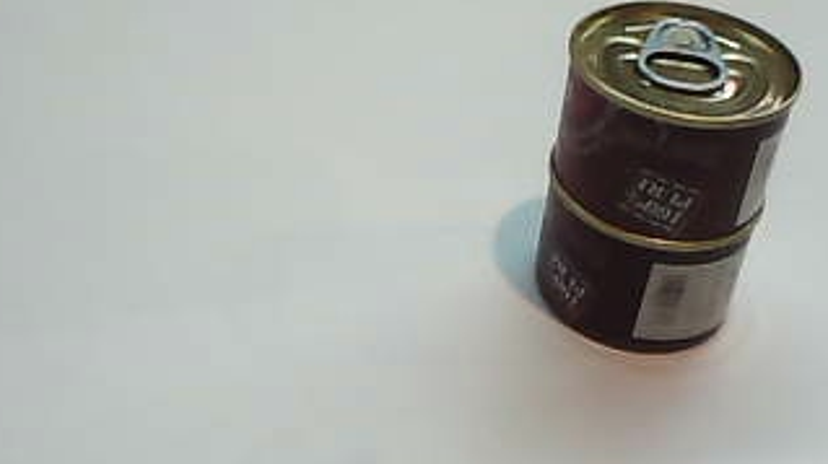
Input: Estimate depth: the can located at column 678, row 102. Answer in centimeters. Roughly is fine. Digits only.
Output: 26
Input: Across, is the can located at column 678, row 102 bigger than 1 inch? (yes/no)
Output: Yes.
